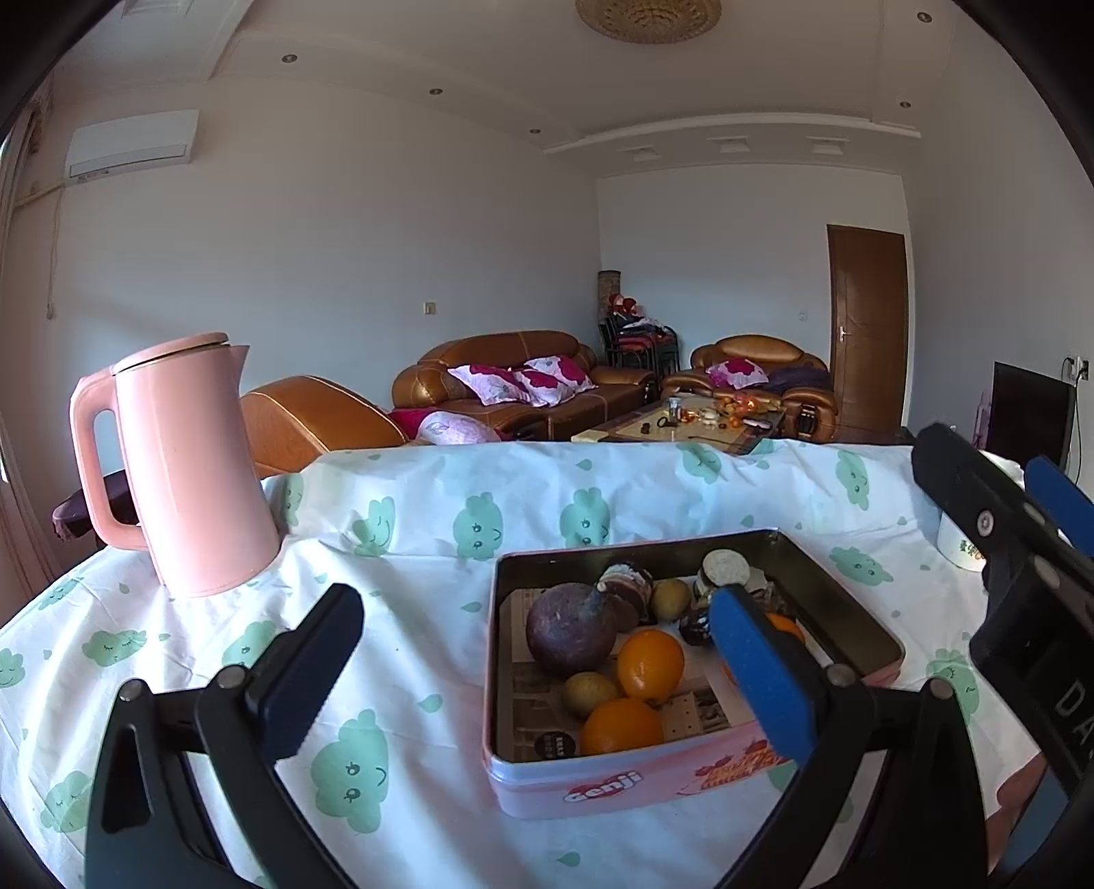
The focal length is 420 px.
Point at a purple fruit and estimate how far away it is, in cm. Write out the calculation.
Pixel: (571, 621)
Opposite edges: (527, 641), (615, 616)
Size in pixels = √((615 − 527)² + (641 − 616)²) = 91 px
True size ≈ 4.7 cm
Distance = focal length × true size / size in pixels = 420 × 4.7 / 91 = 21.7 cm
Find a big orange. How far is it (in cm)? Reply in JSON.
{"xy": [651, 658], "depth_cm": 18.4}
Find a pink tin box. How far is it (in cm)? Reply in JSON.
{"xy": [716, 745], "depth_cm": 11.8}
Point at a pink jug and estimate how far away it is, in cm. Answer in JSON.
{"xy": [206, 529], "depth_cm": 27.1}
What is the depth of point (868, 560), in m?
0.268
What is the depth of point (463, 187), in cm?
279.0
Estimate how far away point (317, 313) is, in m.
2.148
